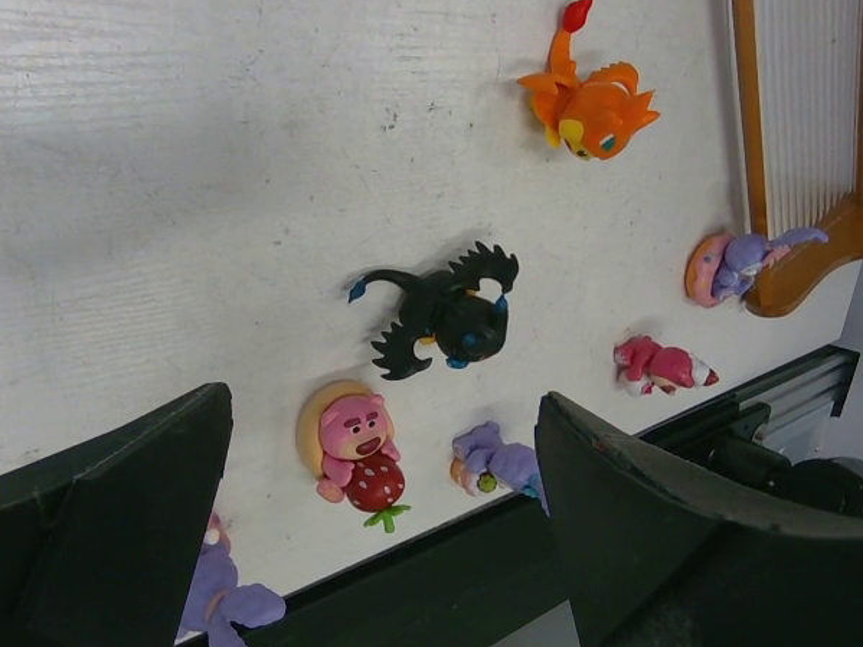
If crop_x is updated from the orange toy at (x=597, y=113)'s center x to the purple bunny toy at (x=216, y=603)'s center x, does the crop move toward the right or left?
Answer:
left
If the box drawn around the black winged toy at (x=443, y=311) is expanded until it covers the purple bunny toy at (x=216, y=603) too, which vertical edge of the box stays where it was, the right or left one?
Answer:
right
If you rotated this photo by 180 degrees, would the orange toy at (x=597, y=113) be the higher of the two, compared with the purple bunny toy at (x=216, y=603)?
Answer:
no
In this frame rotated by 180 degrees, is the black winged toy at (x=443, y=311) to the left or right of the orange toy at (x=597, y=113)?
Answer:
right
